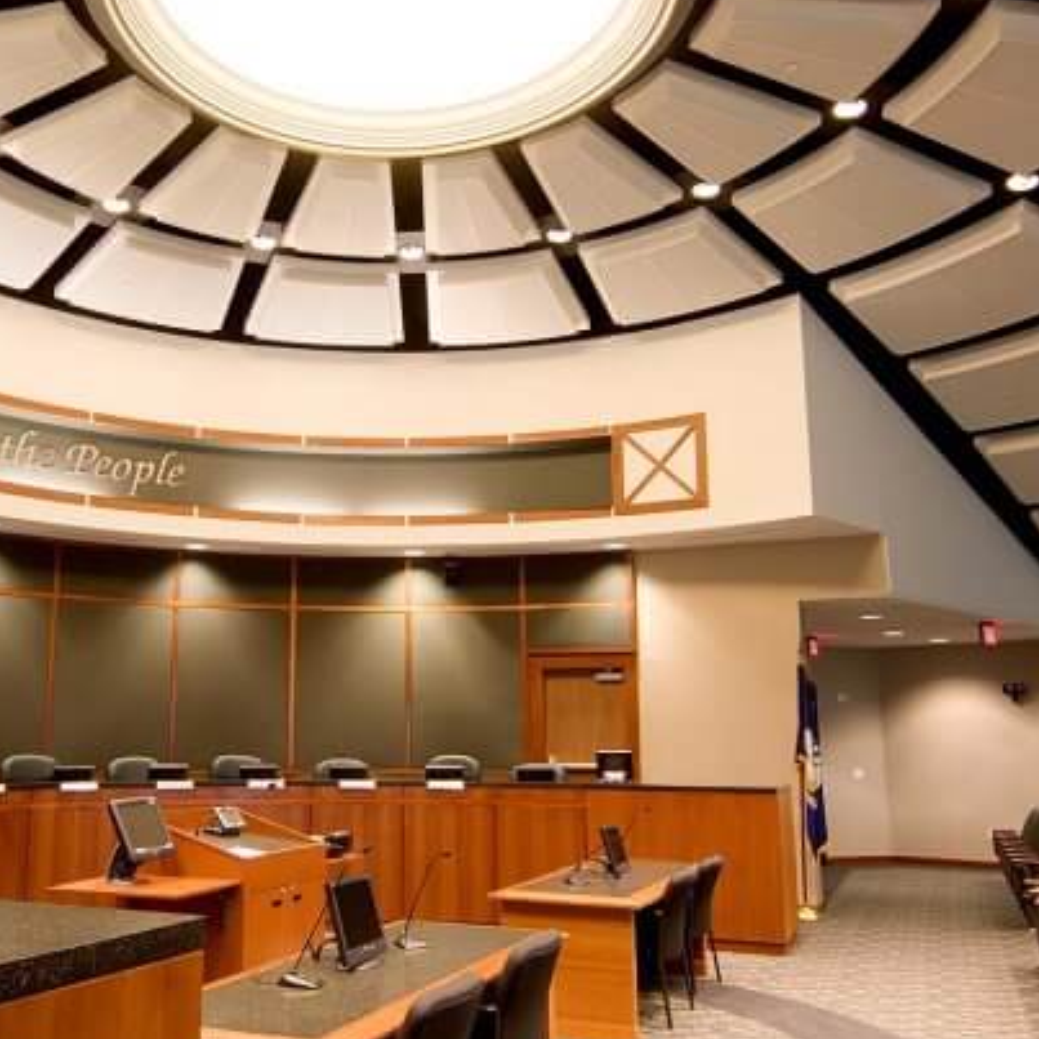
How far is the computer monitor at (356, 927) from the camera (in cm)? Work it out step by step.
Endpoints: (345, 874), (361, 965)
True size ≈ 36.2 cm
Size in pixels = sqrt((361 - 345)^2 + (965 - 874)^2) = 92 px
Focal length ≈ 1090 px
Distance = focal length * true size / size in pixels = 1090 * 36.2 / 92 = 428.9 cm
